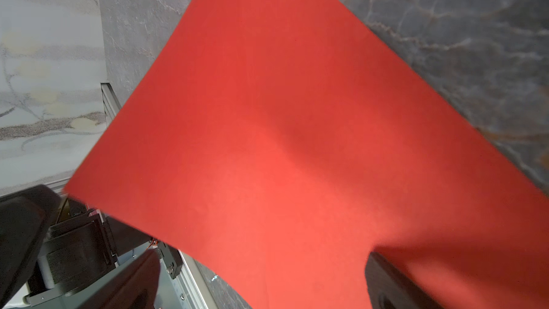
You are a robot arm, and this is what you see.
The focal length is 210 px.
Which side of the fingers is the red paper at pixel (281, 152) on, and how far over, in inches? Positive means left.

-0.4

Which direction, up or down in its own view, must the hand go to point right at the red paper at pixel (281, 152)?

up

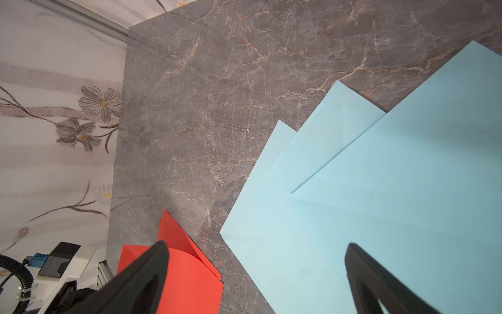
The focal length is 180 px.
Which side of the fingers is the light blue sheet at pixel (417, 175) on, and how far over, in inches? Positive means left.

-5.3

